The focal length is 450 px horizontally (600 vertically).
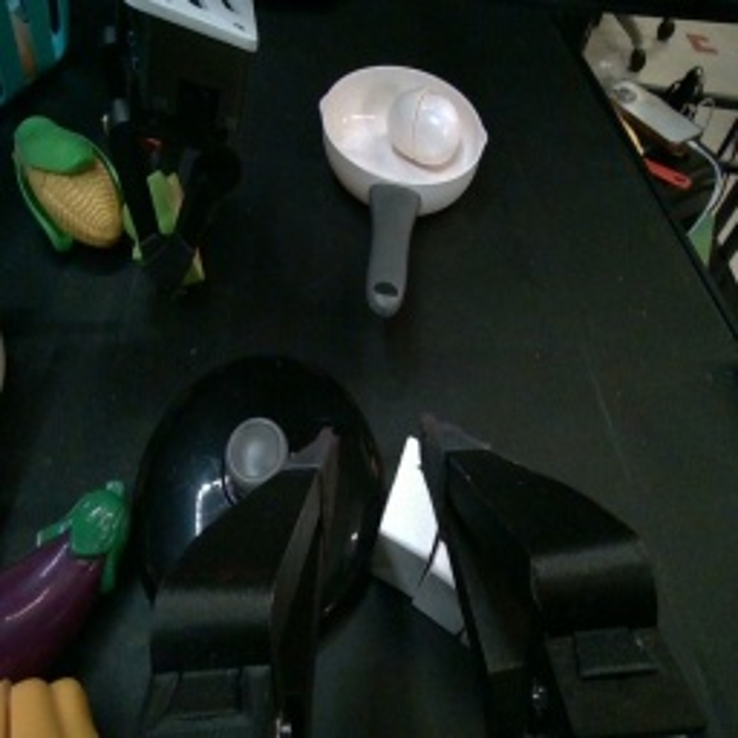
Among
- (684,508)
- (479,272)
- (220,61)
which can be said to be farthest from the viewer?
(479,272)

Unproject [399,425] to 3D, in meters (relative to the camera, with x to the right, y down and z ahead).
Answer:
(0.015, 0.021, 0.234)

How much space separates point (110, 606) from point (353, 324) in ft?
0.511

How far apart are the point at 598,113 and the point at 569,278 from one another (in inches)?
6.94

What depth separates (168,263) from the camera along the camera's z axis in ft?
0.717

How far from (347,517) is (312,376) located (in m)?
0.056

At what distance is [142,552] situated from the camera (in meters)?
0.185

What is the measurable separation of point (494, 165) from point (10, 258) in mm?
326

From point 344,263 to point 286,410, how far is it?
0.102 metres

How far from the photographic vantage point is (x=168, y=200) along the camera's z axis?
25.2 cm

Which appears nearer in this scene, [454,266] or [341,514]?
[341,514]

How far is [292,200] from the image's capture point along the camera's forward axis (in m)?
0.307

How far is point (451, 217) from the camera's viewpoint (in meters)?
0.316

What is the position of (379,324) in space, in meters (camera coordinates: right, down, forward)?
(0.005, -0.021, 0.264)

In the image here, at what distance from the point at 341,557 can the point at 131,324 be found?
15.7cm

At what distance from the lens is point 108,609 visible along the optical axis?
186 mm

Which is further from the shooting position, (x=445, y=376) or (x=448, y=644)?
(x=445, y=376)

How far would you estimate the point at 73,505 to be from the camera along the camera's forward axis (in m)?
0.199

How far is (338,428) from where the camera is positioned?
0.209m

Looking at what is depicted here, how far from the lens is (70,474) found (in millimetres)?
210

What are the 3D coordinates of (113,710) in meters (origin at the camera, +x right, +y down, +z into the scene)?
(-0.099, 0.098, 0.172)

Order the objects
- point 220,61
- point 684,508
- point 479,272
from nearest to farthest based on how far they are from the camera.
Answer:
point 220,61, point 684,508, point 479,272

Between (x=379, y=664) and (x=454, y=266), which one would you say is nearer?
(x=379, y=664)
